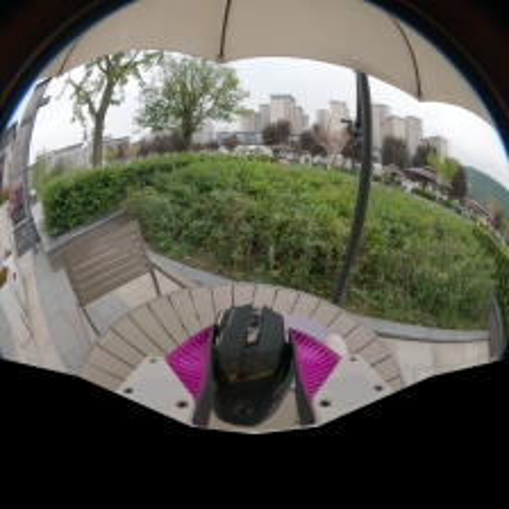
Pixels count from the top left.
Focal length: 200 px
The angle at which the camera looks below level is 29 degrees.
